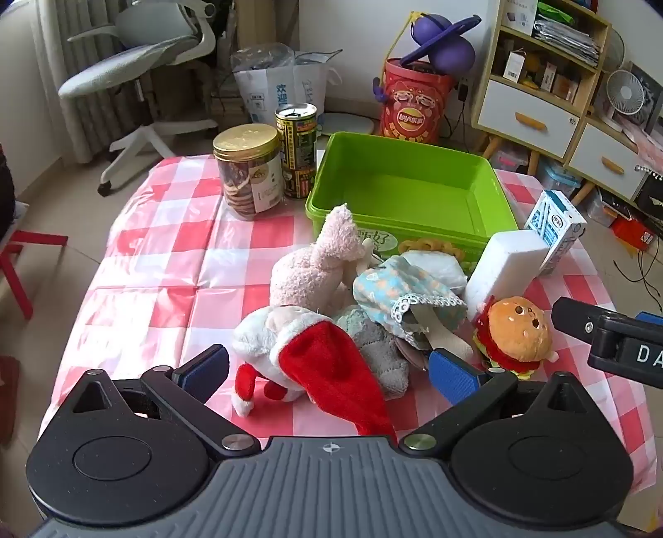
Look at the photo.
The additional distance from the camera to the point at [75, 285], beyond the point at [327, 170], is 30.8 centimetres.
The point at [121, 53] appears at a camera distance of 75.1 centimetres.
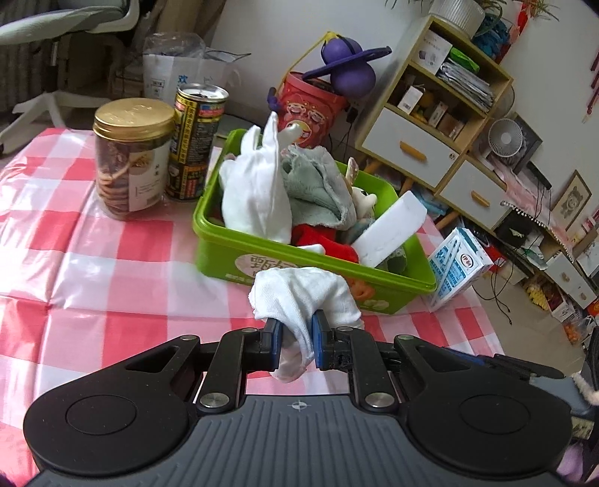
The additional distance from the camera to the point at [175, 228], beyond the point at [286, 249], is 5.1 centimetres.
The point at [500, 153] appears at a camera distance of 96.0 centimetres.
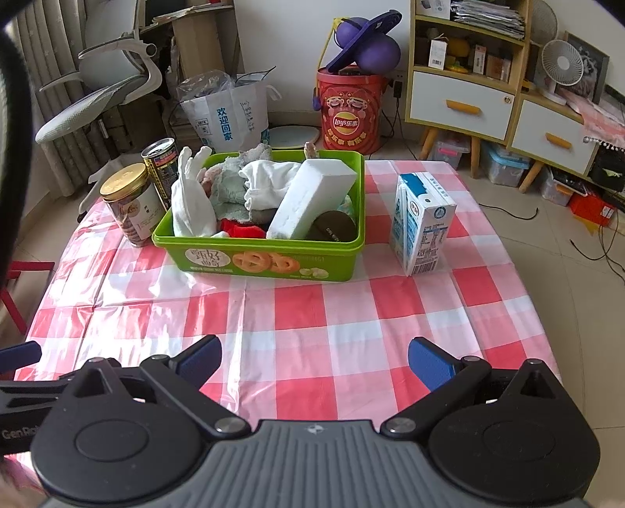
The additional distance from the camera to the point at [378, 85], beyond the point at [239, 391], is 65.4 centimetres.
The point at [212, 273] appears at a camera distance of 35.4 centimetres.
